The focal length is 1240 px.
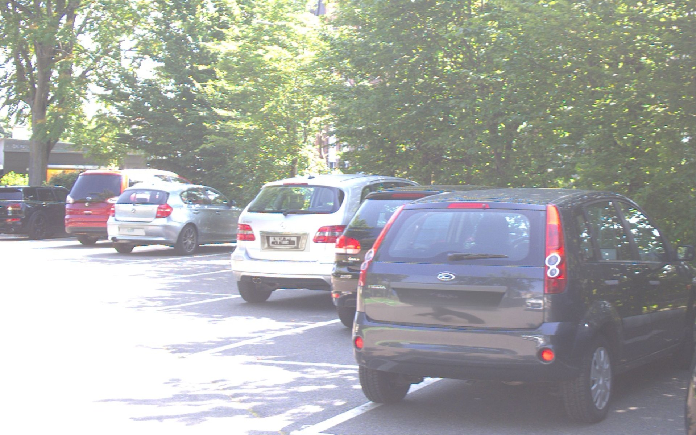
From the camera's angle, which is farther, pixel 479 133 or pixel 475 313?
pixel 479 133

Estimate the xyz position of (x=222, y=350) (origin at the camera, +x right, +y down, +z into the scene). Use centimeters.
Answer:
(-113, 126, 1147)

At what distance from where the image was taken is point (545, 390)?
8.10 m

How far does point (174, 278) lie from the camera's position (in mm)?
19491

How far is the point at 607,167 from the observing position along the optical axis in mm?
13381

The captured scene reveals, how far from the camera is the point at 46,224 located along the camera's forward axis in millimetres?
32078

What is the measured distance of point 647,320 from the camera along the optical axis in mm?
8343

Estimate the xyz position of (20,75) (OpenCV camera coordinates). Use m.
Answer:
(-10.38, -4.37, 39.68)

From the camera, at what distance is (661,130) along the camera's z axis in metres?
14.5

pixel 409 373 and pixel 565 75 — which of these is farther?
pixel 565 75

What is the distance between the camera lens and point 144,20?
135 feet

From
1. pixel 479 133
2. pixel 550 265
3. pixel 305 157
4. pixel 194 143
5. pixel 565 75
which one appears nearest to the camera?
pixel 550 265

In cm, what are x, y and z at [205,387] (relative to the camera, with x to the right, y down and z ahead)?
(-106, 132, 942)

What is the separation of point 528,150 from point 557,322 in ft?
31.8

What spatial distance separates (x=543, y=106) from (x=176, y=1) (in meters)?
29.7

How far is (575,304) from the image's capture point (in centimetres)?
745

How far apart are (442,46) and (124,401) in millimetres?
12203

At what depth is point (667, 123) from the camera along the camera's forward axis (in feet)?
40.7

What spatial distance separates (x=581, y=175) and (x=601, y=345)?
21.6 feet

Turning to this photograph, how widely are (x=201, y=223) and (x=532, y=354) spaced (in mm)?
18332

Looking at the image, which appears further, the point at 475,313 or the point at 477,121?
the point at 477,121

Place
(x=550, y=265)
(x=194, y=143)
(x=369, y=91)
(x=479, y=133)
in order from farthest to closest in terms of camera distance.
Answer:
(x=194, y=143), (x=369, y=91), (x=479, y=133), (x=550, y=265)

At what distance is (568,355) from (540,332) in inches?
8.4
